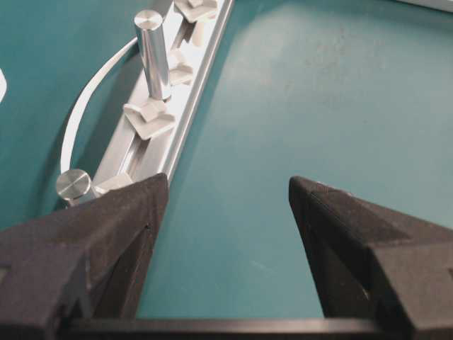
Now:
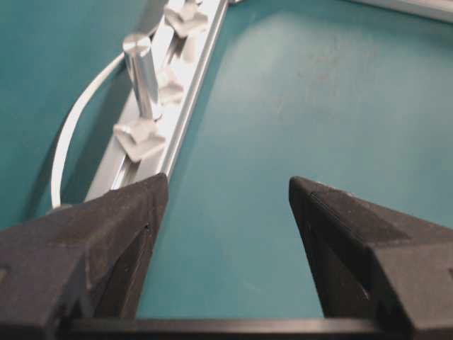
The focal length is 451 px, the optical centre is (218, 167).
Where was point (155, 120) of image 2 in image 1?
[165, 100]
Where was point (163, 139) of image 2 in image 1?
[172, 118]
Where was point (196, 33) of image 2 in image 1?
[205, 19]
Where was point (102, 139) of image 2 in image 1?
[111, 121]
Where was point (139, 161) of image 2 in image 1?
[149, 139]
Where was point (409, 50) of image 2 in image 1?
[416, 40]
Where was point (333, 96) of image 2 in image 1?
[340, 83]
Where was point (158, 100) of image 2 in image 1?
[167, 81]
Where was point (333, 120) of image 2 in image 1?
[340, 106]
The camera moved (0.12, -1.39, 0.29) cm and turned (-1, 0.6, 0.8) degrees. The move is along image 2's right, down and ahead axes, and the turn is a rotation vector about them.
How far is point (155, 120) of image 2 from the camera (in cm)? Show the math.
In image 1: (165, 100)
Lens distortion: small
Without the rotation = (165, 100) rotated by (1, -0.6, -0.8) degrees = (159, 93)
Parallax in y = 93 - 120 = -27 px
Pixels from centre = 93 - 167 = -74 px
Depth = (focal length * move down - pixels from centre * move ahead) / parallax = (451 * (-1.39) - (-74) * 0.29) / (-27) = (-626.89 - (-21.46)) / (-27) = -605.43 / (-27) = 22.4 cm
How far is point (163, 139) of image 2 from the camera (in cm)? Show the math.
In image 1: (172, 118)
Lens distortion: small
Without the rotation = (172, 118) rotated by (1, -0.6, -0.8) degrees = (166, 111)
Parallax in y = 111 - 139 = -28 px
Pixels from centre = 111 - 167 = -56 px
Depth = (focal length * move down - pixels from centre * move ahead) / parallax = (451 * (-1.39) - (-56) * 0.29) / (-28) = (-626.89 - (-16.24)) / (-28) = -610.65 / (-28) = 21.8 cm
